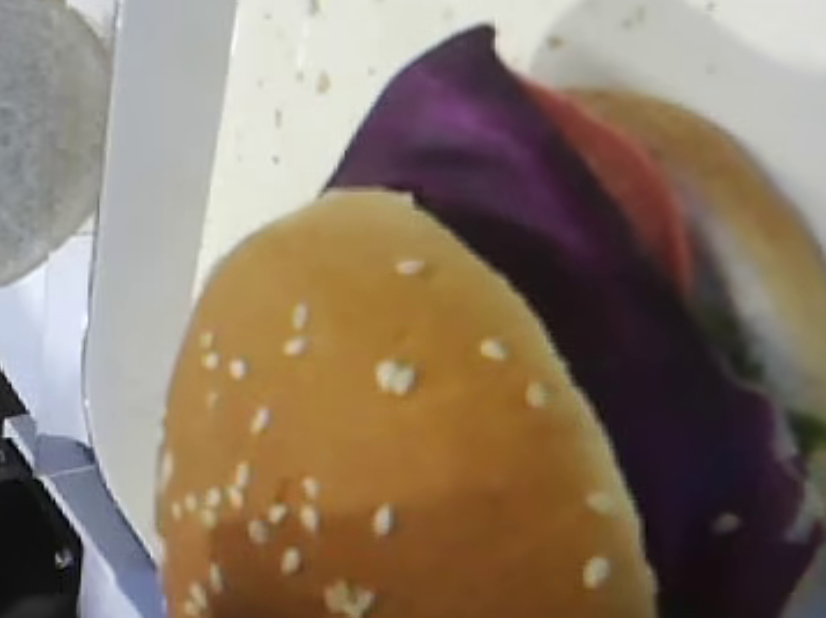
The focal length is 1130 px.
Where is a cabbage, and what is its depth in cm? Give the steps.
Location: (456, 137)
Opposite edges: (392, 85), (792, 589)
Apparent size = sqrt((792 - 392)^2 + (589 - 85)^2) = 643 px
Physical size ≈ 8.5 cm
Depth = focal length * physical size / apparent size = 1130 * 8.5 / 643 = 14.9 cm
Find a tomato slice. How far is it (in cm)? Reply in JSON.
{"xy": [621, 165], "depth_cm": 13.8}
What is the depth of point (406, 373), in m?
0.102
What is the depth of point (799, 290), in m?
0.140
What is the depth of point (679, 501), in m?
0.126
